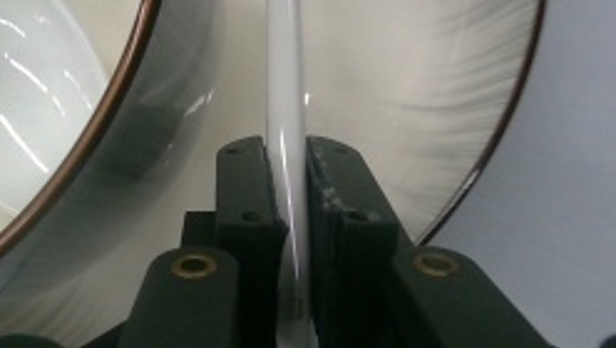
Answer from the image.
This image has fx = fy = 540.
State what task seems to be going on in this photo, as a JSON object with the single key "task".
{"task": "handling a thin, pale, glossy object over some dishes"}
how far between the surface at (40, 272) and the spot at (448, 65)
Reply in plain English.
They're about 9.2 cm apart.
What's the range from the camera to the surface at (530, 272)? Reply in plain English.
Roughly 12.0 cm.
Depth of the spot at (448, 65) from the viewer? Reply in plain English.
Its depth is about 12.1 cm.
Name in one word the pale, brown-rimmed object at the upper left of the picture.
Bowl
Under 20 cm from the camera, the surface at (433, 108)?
yep
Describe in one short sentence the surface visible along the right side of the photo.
It is a plain, smooth, bluish-grey surface.
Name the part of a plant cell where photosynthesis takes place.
The chloroplast
